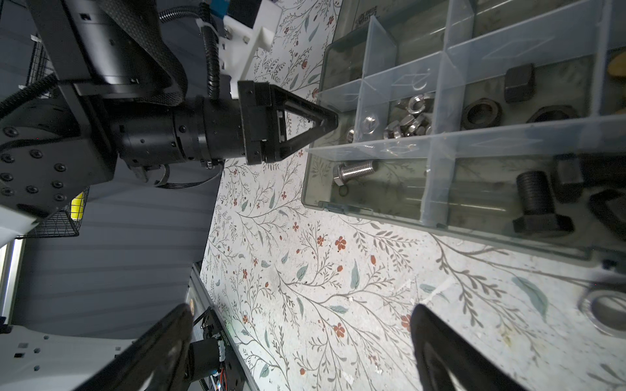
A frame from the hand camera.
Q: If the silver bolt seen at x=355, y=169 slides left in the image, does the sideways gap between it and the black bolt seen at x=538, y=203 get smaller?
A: No
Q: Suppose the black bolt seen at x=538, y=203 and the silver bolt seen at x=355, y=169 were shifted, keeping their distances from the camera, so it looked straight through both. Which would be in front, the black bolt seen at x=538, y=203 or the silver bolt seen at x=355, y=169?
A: The black bolt
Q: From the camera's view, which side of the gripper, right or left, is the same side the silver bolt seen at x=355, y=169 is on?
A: Right
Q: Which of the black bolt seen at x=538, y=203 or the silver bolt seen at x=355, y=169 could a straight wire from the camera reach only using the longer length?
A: The silver bolt
